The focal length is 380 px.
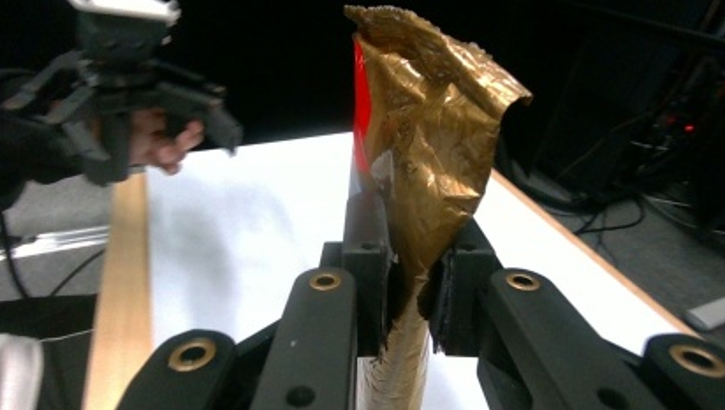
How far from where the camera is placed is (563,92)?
1367 mm

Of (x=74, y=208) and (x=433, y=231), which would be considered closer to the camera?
(x=433, y=231)

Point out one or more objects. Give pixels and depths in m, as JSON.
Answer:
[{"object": "pouch", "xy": [432, 153], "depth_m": 0.082}]

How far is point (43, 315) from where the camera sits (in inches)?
18.15

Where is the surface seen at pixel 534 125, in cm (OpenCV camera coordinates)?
(67.5, -31.2, 149.8)

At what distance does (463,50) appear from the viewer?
0.08 meters

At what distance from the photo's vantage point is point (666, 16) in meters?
1.09

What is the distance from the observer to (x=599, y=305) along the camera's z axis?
1.365ft

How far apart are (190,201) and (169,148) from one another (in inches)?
7.40

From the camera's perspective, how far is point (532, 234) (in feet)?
1.66

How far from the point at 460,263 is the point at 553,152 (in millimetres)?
1623

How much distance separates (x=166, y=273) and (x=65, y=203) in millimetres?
1400

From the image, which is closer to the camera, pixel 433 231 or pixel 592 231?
pixel 433 231

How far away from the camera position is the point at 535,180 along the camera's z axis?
5.296ft

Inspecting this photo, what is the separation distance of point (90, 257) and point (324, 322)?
4.862ft

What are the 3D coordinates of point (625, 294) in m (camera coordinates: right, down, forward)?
(0.300, 0.102, 0.431)

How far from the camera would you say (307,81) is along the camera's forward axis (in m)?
0.93

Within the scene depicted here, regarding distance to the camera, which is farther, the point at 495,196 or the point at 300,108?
the point at 300,108
